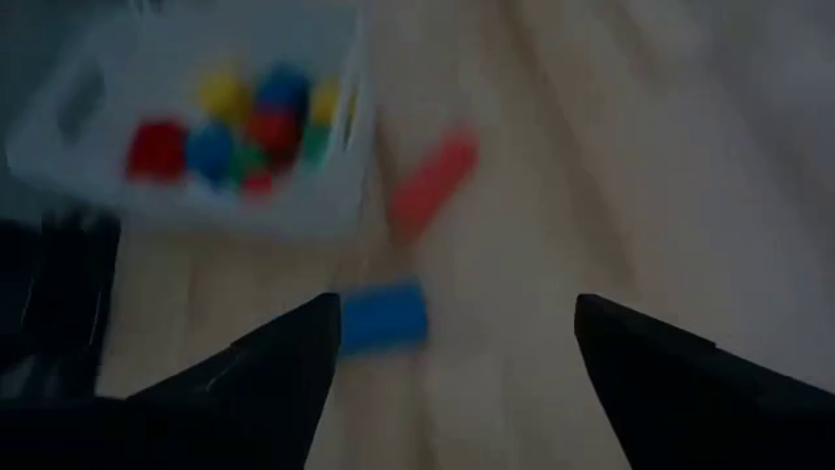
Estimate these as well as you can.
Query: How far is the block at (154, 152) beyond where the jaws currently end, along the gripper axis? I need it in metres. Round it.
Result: About 0.21 metres
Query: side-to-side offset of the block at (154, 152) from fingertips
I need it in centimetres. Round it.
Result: Left: 20 centimetres
